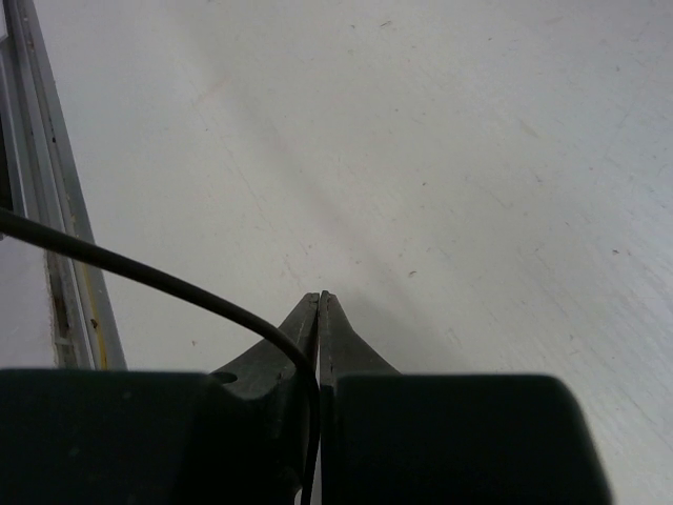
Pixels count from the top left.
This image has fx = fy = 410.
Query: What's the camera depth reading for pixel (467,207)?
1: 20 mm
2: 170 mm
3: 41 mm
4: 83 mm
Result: 2
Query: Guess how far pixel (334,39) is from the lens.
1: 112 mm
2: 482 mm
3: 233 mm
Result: 3
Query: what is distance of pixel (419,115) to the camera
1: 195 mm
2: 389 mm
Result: 1
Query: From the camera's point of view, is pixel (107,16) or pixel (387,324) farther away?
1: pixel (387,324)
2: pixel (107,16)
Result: 2
